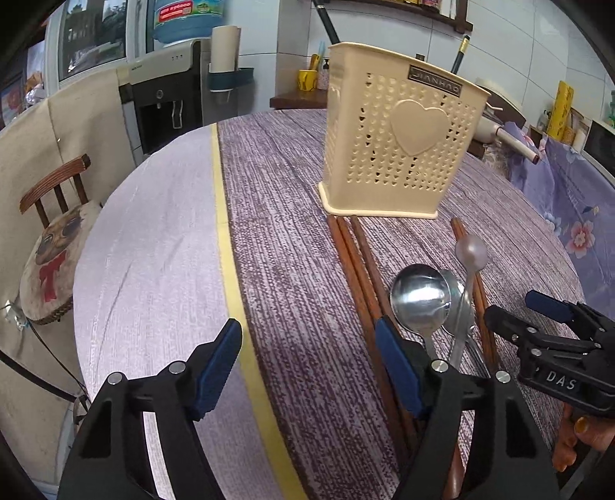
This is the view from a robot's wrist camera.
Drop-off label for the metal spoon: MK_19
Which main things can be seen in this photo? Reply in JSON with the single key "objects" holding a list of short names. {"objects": ["table", "cream basket", "chopsticks", "spoons", "chair", "water dispenser", "yellow cup", "paper roll", "black robot grippers"]}
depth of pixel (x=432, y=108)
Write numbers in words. Fourteen centimetres
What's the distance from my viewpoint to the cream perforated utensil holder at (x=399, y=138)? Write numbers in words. Sixteen centimetres
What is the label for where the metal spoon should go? The metal spoon should go to the place labelled MK_19.
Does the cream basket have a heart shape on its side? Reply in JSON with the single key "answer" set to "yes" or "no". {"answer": "yes"}
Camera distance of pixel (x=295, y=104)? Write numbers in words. Seventy centimetres
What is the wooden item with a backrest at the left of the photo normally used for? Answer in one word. Sitting
